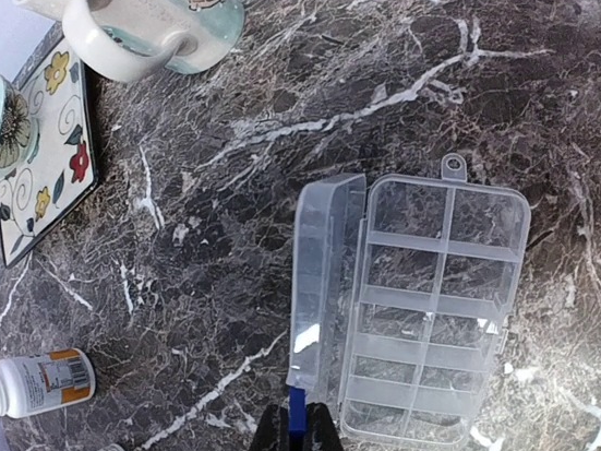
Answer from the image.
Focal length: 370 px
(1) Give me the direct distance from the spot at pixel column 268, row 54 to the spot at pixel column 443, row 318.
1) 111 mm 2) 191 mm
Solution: 2
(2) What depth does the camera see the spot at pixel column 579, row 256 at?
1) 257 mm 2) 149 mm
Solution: 2
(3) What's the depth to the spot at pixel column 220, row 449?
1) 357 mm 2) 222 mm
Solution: 2
